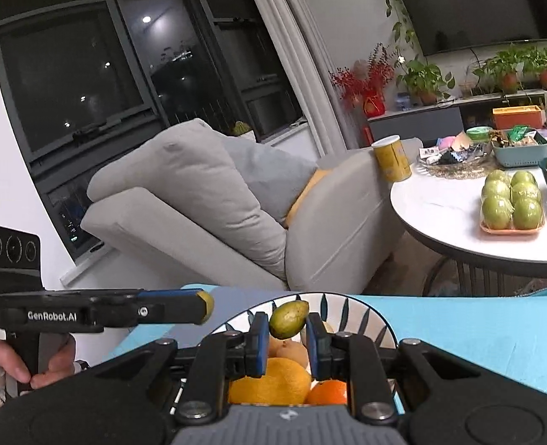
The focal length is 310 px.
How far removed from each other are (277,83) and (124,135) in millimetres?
1337

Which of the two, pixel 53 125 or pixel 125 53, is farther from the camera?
pixel 125 53

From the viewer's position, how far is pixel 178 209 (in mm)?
576

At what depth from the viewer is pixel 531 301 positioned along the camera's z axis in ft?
0.61

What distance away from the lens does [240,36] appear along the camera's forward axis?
1960 millimetres

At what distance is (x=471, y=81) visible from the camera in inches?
68.82

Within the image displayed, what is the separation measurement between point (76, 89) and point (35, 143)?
0.995ft

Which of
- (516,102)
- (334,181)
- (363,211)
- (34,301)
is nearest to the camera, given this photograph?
(34,301)

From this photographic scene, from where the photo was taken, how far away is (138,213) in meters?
0.51

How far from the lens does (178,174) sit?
53.6 centimetres

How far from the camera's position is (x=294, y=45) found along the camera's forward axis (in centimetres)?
200.8

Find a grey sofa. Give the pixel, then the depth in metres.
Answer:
(220, 200), 0.581 metres

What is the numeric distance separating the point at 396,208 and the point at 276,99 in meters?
1.79

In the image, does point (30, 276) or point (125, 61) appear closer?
point (30, 276)

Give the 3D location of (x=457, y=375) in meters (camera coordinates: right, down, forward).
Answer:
(0.049, 0.040, 0.064)

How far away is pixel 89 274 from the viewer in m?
0.99

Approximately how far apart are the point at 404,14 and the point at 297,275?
85.57 inches

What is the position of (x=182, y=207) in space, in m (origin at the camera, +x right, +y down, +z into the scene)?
(-0.171, -0.029, 0.570)

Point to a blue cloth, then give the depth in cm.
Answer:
(492, 335), 18.4 cm
